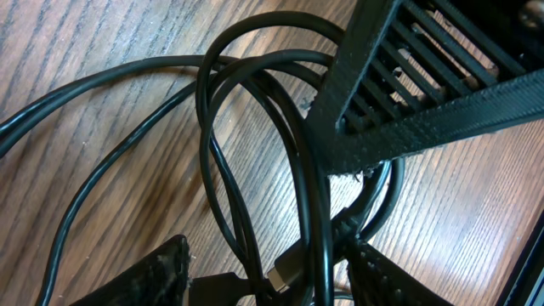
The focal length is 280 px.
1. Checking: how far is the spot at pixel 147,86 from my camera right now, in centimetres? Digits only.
14.6
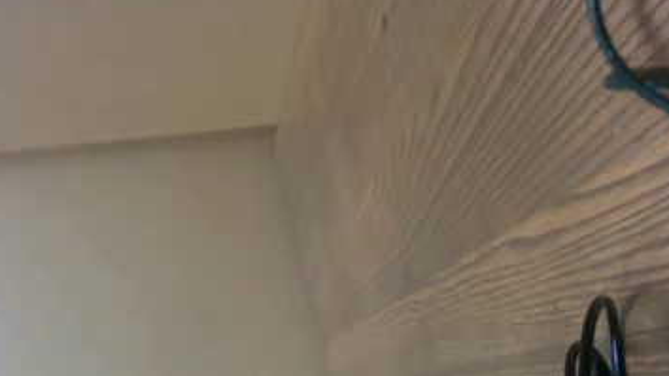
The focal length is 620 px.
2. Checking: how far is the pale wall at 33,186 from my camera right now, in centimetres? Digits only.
101.4
